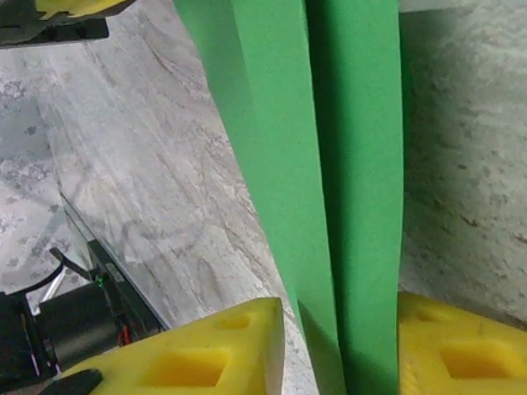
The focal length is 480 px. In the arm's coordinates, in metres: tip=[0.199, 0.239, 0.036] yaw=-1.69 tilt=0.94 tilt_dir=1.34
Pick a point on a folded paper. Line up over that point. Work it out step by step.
Folded paper: at (346, 147)
Spot straight below the gripper: (334, 317)
Offset right in the picture ≈ -0.004 m
Offset up in the picture ≈ 0.033 m
Picture right, in the arm's axes = (cos(yaw), sin(yaw)) = (cos(-1.69), sin(-1.69)) = (-0.119, -0.993)
Picture up, in the arm's axes = (-sin(yaw), cos(yaw)) = (0.993, -0.119)
Move = offset right × picture right + offset up × picture up = -0.004 × (-0.119, -0.993) + 0.033 × (0.993, -0.119) = (0.033, 0.000) m
Target = tip + move = (0.199, 0.239) + (0.033, 0.000) = (0.232, 0.239) m
Length of the move = √(0.033² + 0.000²) = 0.033 m
Lined up to begin with (within 0.02 m)? 0.033 ≥ 0.02, so no
